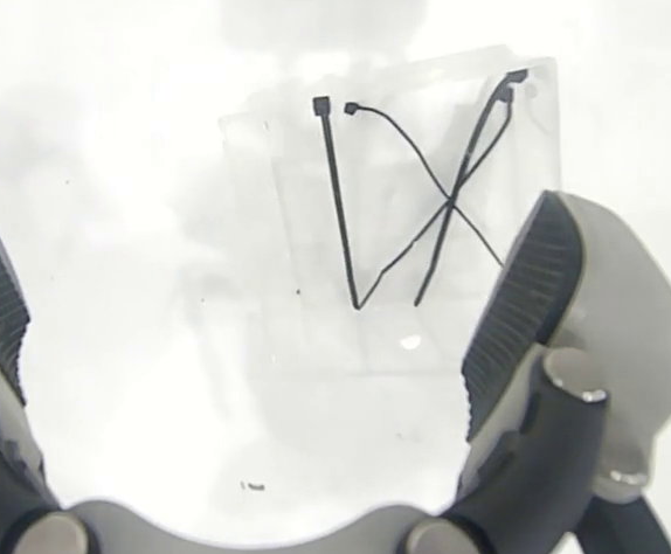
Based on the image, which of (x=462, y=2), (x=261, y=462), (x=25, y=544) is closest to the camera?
(x=25, y=544)

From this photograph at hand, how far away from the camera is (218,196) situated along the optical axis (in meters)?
0.201

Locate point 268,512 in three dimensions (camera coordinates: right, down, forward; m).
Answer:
(-0.036, 0.110, 0.271)

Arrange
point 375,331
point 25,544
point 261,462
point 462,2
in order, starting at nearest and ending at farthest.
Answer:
point 25,544
point 462,2
point 375,331
point 261,462

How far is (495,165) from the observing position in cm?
18.7

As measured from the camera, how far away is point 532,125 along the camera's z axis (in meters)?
0.180

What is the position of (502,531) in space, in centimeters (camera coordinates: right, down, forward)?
(1.8, 2.8, 7.0)

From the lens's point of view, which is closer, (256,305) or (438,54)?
(438,54)

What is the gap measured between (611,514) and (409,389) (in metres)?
0.143

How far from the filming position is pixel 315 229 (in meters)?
0.203

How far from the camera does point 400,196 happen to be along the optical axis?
0.637 ft

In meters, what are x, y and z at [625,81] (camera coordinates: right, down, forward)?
(0.089, -0.063, 0.172)

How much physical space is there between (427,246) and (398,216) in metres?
0.016

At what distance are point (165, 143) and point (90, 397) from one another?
5.48 inches

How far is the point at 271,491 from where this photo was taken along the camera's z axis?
265 mm

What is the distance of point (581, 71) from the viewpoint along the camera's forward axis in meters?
0.172

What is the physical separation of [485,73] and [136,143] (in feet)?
0.431

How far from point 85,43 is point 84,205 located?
0.222 ft

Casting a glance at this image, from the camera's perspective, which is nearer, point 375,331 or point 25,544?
point 25,544

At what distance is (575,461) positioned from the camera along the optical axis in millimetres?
80

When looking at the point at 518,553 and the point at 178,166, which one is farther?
the point at 178,166

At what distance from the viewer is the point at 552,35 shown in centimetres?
16.7

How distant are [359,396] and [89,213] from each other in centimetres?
13.9
